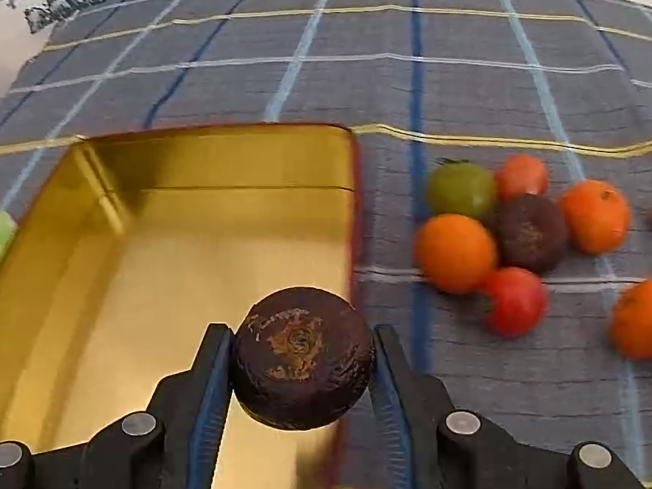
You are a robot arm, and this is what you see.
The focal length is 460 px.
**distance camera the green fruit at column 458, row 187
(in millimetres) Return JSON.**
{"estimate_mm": 214}

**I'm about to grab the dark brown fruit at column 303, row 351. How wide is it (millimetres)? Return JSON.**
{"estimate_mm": 34}

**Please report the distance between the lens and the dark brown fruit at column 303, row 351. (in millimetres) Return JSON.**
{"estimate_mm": 103}

